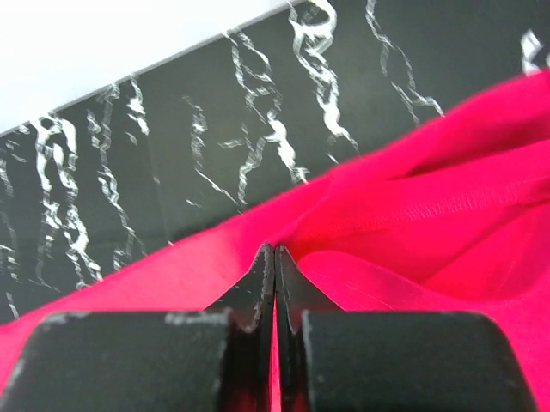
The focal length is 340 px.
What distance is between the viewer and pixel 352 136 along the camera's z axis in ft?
0.642

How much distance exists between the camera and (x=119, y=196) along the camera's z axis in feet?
0.793

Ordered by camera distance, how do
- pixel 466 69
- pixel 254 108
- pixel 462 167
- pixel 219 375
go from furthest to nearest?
pixel 254 108
pixel 466 69
pixel 462 167
pixel 219 375

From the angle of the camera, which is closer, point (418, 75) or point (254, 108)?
point (418, 75)

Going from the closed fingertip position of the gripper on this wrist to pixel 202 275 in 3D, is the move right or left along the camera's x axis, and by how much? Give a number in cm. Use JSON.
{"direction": "left", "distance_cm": 4.6}

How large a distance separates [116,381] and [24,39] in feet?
0.756

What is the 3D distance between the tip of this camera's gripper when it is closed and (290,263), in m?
0.031

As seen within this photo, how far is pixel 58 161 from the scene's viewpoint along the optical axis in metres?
0.258

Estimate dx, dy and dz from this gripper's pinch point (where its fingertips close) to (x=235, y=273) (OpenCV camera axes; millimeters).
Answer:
(-24, 19, 54)

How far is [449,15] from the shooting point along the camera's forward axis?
0.597 ft

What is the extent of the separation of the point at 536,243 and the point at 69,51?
0.901 feet

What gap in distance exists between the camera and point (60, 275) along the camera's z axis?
256 mm

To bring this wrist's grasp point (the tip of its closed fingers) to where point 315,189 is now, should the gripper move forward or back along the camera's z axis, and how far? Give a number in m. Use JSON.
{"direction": "forward", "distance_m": 0.041}

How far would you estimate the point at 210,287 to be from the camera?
209 millimetres

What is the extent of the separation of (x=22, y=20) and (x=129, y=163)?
9.7 centimetres

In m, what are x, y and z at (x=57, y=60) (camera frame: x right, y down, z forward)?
(-0.139, -0.094, 0.209)

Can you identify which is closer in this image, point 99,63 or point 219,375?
point 219,375

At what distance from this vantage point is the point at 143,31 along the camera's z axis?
202 mm

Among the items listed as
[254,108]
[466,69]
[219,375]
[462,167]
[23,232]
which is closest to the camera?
[219,375]

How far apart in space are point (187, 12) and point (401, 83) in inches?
5.18

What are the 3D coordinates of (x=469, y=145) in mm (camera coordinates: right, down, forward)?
(92, -31, 160)

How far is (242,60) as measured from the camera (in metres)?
0.216

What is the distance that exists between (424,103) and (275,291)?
0.146 m

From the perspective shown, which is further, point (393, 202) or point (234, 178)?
point (234, 178)

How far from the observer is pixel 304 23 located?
20.5cm

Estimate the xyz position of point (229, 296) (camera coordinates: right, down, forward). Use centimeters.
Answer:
(-1.3, 2.3, 8.9)

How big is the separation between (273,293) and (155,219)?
163 mm
